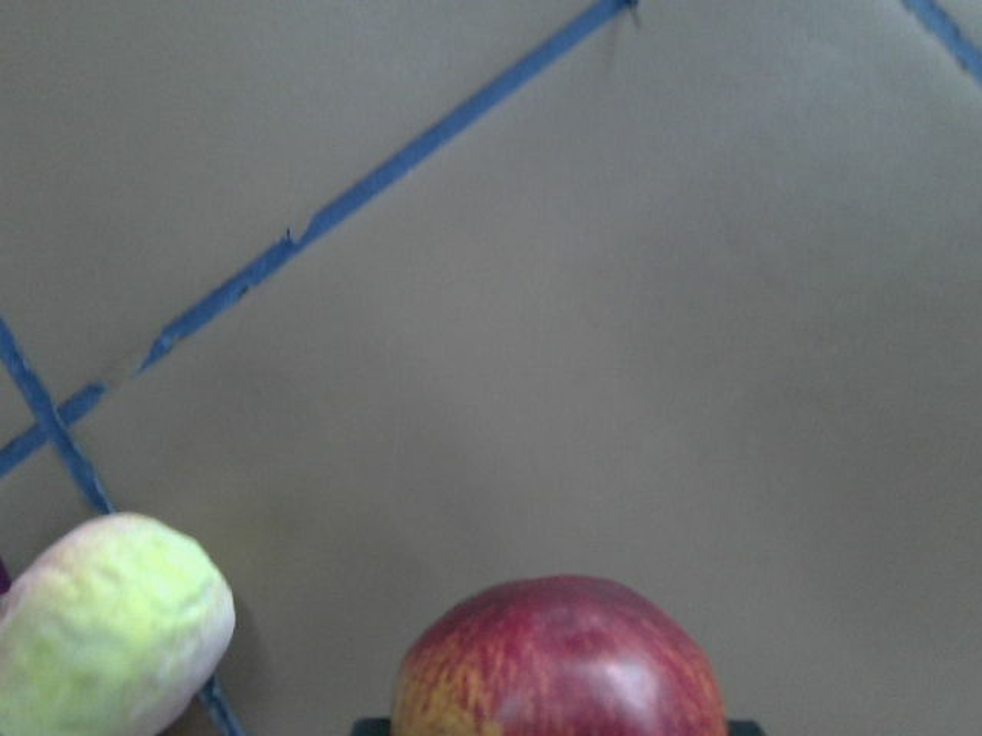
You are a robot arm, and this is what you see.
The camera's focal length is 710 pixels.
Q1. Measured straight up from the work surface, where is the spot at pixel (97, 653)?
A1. 69 millimetres.

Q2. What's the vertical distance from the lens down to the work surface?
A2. 287 millimetres.

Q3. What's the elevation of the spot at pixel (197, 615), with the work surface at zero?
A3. 45 millimetres.

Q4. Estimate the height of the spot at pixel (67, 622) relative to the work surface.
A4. 69 millimetres.

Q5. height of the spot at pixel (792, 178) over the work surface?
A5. 0 millimetres.

